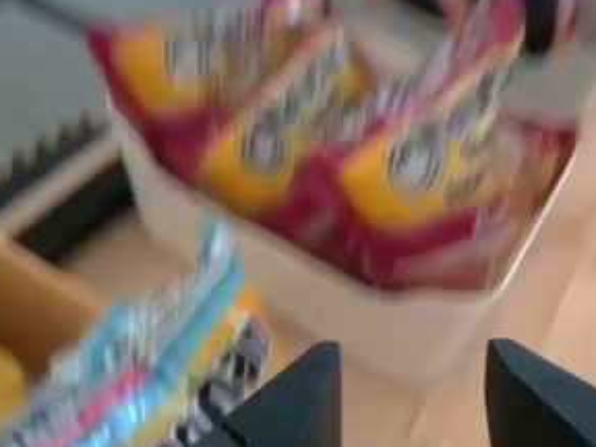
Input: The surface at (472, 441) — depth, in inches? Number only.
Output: 12.0
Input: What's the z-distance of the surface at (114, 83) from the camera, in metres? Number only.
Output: 0.300
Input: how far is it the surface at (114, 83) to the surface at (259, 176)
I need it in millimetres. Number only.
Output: 74
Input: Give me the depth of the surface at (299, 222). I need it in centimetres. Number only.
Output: 30.3
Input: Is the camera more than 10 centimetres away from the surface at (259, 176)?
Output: yes
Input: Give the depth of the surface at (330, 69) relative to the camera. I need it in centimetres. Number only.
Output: 34.1
